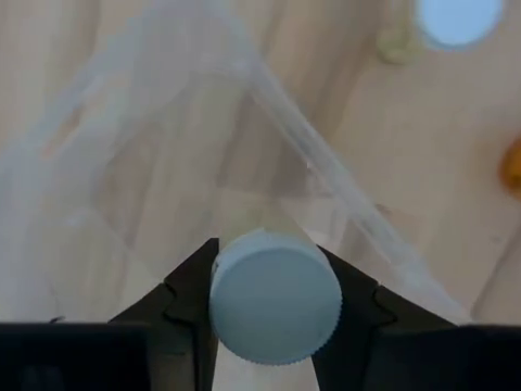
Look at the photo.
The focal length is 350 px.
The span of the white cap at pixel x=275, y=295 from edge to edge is 1.0 in.
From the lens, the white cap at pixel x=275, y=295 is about 2.8 in away.
